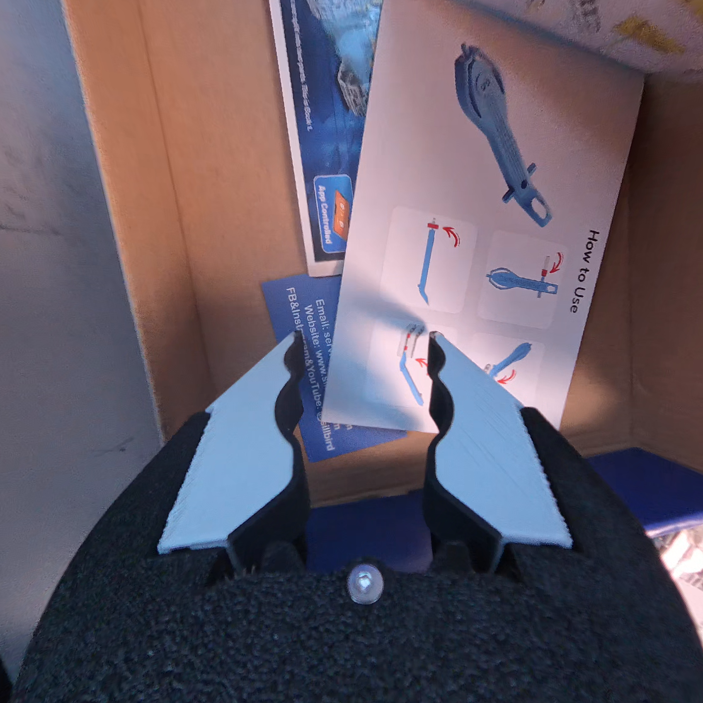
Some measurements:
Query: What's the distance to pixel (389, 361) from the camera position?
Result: 16.1 centimeters
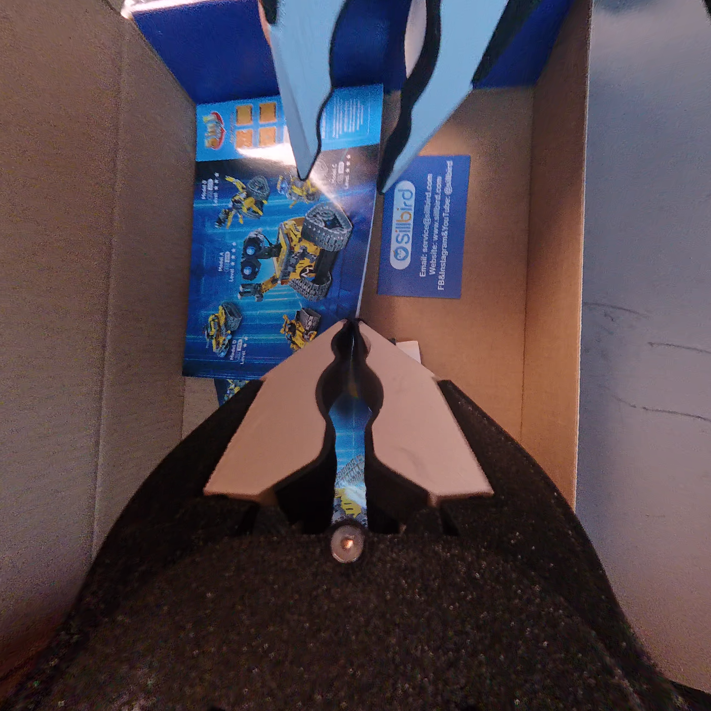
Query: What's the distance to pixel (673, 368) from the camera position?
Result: 16.8 centimeters
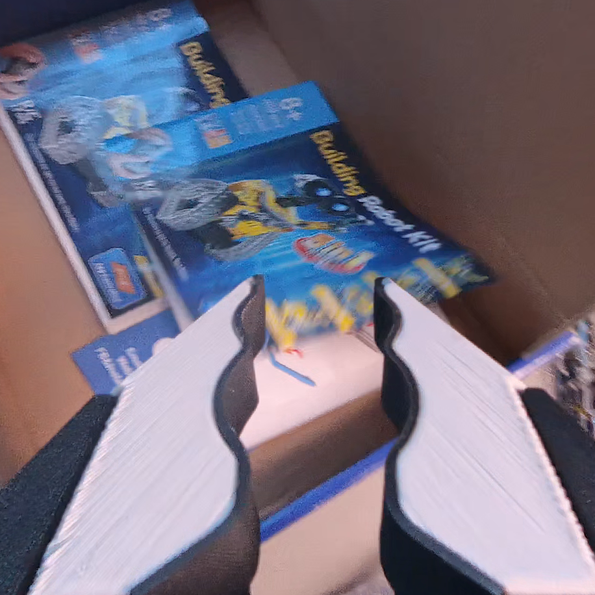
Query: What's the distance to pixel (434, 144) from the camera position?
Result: 25.0 centimeters
